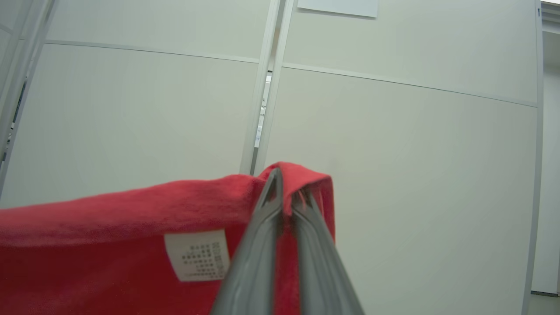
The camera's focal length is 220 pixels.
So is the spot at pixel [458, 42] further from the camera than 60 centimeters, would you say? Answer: Yep
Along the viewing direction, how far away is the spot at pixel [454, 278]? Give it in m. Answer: 0.700 meters
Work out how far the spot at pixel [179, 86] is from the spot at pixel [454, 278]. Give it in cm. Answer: 118.6 centimeters
